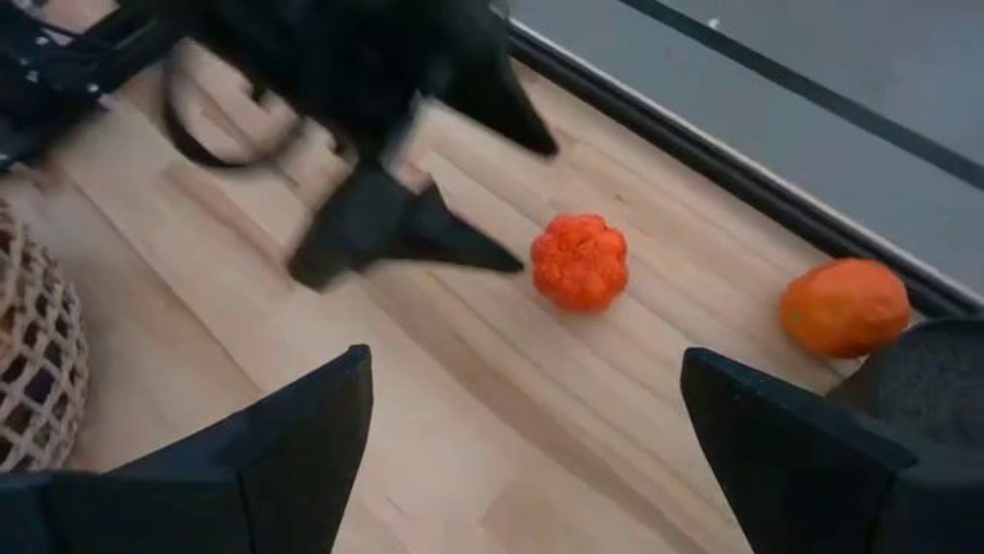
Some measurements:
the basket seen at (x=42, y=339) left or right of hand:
Left.
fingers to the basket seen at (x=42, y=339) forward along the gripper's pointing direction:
22.4 centimetres.
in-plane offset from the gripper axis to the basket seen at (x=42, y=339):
Left 33.4 centimetres / down 11.0 centimetres.
